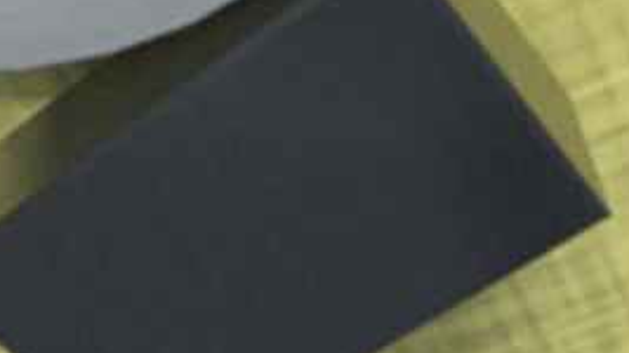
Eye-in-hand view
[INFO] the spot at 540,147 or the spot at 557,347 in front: The spot at 540,147
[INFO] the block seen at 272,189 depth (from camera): 162 mm
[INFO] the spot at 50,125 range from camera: 188 mm
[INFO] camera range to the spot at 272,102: 155 mm
